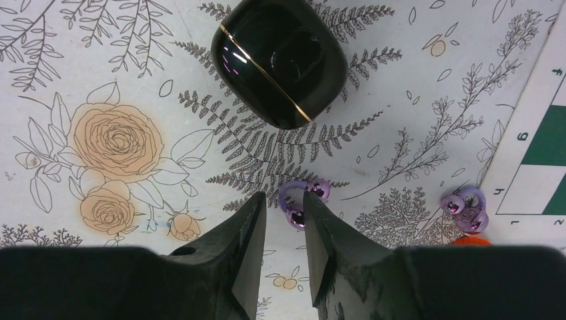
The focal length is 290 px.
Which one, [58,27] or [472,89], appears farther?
[472,89]

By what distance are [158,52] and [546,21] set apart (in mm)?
184

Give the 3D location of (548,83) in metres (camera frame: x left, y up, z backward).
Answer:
(-0.142, 0.043, -0.154)

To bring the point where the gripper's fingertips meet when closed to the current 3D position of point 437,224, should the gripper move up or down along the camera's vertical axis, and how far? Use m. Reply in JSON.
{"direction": "down", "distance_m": 0.022}

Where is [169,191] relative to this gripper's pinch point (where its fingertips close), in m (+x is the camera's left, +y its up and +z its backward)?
(0.060, 0.004, -0.001)

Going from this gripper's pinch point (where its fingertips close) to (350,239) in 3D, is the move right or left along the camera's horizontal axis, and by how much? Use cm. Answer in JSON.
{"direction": "right", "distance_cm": 2.0}

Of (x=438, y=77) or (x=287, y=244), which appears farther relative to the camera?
(x=287, y=244)

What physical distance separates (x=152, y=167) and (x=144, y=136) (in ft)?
0.055

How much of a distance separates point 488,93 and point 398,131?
0.052 meters

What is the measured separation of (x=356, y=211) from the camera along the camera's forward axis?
17.5cm

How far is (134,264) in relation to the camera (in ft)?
0.106

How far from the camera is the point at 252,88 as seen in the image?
112mm

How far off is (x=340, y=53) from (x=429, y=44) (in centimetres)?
5.4

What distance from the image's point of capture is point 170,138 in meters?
0.139

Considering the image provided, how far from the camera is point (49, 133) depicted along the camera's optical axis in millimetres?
129

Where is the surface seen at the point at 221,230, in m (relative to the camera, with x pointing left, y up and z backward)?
(0.021, -0.022, -0.093)

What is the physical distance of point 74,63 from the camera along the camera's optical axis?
4.68 inches

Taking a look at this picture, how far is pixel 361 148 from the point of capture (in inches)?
6.15

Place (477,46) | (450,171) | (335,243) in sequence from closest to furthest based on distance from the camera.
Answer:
(335,243) → (477,46) → (450,171)

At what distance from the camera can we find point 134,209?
152 millimetres

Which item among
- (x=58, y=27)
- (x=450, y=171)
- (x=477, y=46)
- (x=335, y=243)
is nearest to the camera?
(x=335, y=243)

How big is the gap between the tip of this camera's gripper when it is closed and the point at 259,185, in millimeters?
17

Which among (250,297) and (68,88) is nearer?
(250,297)

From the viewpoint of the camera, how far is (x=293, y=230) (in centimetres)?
17.4

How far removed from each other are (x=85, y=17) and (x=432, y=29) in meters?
0.150

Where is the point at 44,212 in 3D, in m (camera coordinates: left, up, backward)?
(0.123, -0.025, -0.145)

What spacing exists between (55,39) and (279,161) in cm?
10.8
